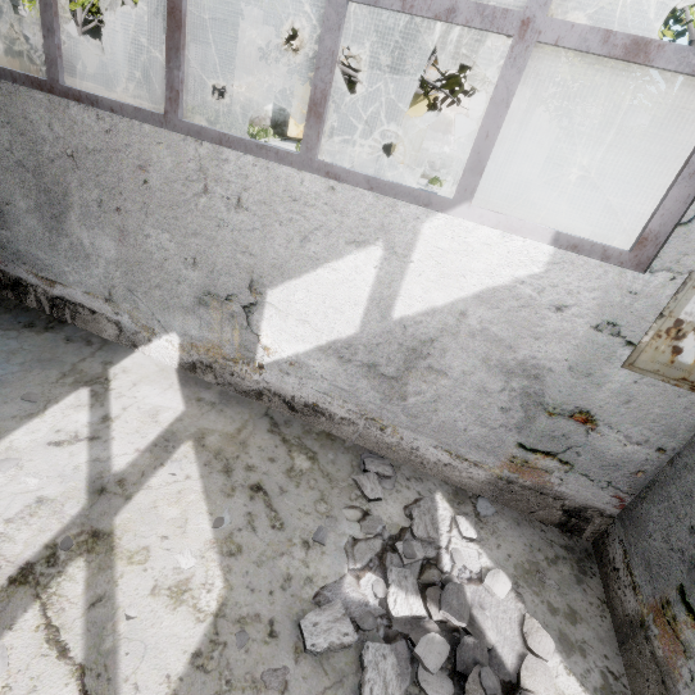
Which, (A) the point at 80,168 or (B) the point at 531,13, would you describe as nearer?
(B) the point at 531,13

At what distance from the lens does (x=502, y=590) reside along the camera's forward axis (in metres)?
3.55

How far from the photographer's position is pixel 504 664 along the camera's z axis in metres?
3.14

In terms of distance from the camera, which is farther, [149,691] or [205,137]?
[205,137]

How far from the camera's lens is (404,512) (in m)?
4.01

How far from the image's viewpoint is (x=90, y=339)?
4.88 metres

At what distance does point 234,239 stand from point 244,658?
3303 millimetres

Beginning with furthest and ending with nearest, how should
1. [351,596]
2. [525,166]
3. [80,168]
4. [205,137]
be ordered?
[525,166], [80,168], [205,137], [351,596]

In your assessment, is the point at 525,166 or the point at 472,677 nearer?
the point at 472,677

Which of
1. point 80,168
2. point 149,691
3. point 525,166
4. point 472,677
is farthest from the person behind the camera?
point 525,166

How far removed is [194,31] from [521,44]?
35.9 m

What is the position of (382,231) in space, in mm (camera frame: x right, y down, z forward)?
(288, -978, 3438)

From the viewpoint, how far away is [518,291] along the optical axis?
338cm

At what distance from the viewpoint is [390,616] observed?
3172 millimetres

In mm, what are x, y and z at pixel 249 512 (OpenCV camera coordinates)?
(-863, 1431, 3576)

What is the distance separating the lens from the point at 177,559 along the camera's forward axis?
3.08 m

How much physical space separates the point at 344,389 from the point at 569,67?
7.84 meters

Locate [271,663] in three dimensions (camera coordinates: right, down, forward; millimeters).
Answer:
(-509, 2074, 2740)

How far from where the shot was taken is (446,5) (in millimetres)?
2678

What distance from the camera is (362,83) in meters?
8.97

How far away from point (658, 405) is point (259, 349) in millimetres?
3599

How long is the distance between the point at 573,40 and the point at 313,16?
5.13 metres

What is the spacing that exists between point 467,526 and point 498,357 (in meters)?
1.64
